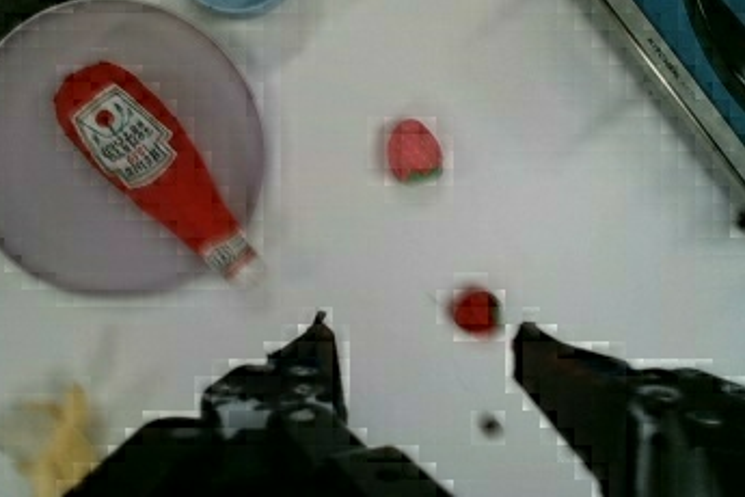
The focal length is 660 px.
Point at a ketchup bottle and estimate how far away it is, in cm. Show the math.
Location: (152, 173)
Endpoints: (69, 75), (259, 266)
Size in pixels = sqrt((259 - 69)**2 + (266 - 75)**2) = 269 px
True size ~ 21.2 cm
Depth = focal length * true size / size in pixels = 660 * 21.2 / 269 = 52.0 cm
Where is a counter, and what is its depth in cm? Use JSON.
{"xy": [350, 227], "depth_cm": 55.2}
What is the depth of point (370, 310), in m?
0.550
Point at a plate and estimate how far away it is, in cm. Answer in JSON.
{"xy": [26, 210], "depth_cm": 54.4}
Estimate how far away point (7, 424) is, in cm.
54.4
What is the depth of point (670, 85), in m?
0.550
